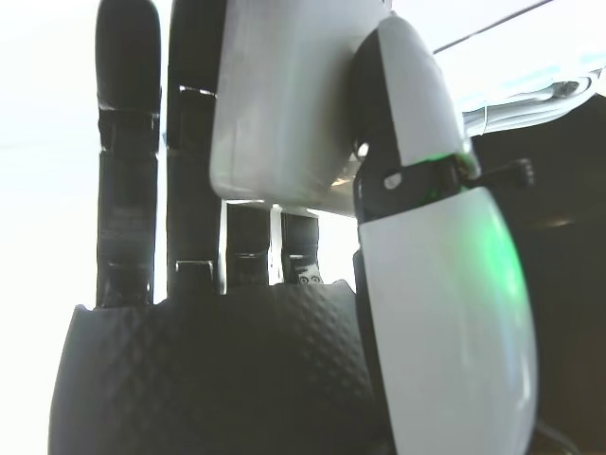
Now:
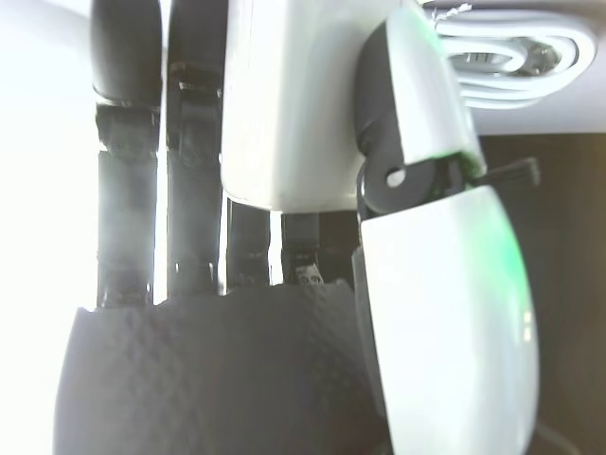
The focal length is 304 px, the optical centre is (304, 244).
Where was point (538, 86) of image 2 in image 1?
[566, 103]
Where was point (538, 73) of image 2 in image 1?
[564, 96]
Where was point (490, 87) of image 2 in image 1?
[531, 113]
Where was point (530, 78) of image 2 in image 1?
[559, 99]
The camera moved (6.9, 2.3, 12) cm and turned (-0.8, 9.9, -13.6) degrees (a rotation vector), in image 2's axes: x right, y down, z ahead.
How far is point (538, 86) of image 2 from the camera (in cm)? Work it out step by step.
In image 1: (566, 103)
Lens distortion: too large to triangulate
Depth by eye ≈ 18.9 cm
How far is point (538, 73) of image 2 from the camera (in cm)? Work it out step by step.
In image 1: (564, 96)
Lens distortion: too large to triangulate
Depth by eye ≈ 18.8 cm
